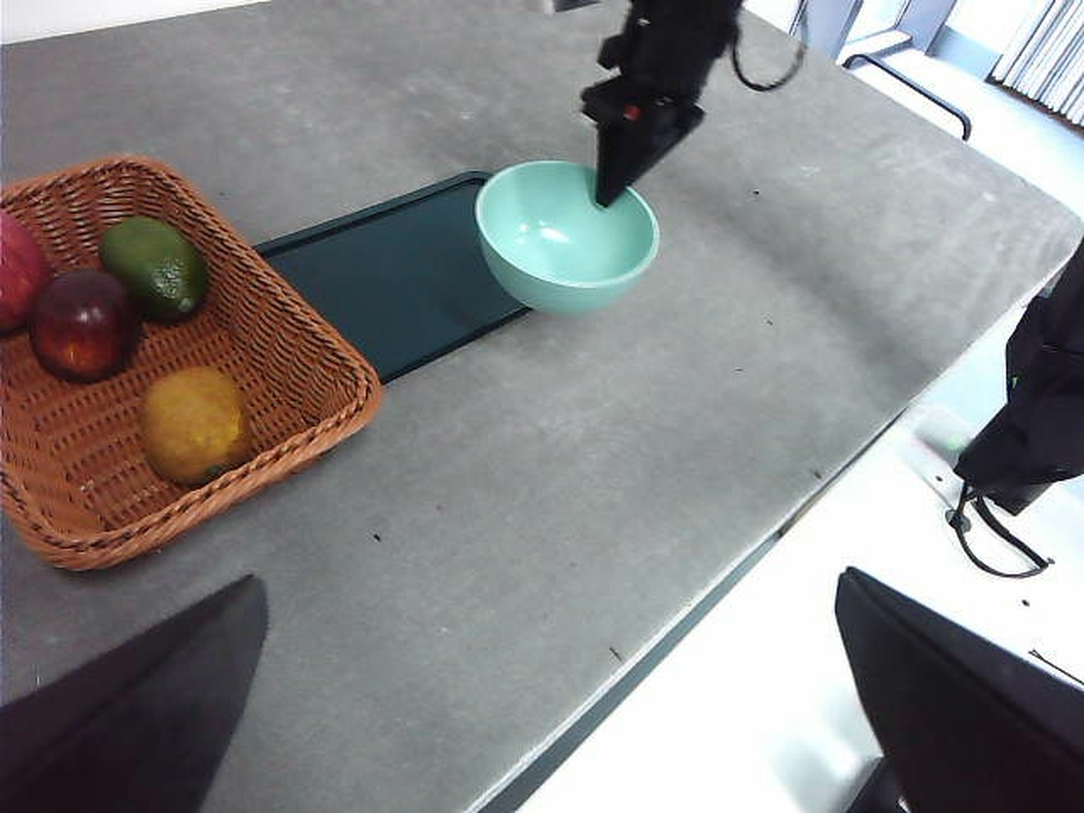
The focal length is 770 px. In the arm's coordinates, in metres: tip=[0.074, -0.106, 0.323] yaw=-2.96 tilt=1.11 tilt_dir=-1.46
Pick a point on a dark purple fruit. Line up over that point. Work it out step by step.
Dark purple fruit: pixel (83, 326)
Spot straight below the gripper: below the image
Error right in the image ≈ -0.245 m
Error up in the image ≈ 0.279 m
Image right, in the arm's axes = (cos(yaw), sin(yaw)) = (cos(-2.96), sin(-2.96)) = (-0.984, -0.181)
Image up, in the arm's axes = (-sin(yaw), cos(yaw)) = (0.181, -0.984)
Move = error right · image right + error up · image up = -0.245 · (-0.984, -0.181) + 0.279 · (0.181, -0.984) = (0.292, -0.230) m
Goal = tip + move = (0.074, -0.106) + (0.292, -0.230) = (0.366, -0.336) m
Distance to move = √(0.292² + (-0.230)²) = 0.372 m
Already lined up (within 0.02 m)? 0.372 ≥ 0.02, so no
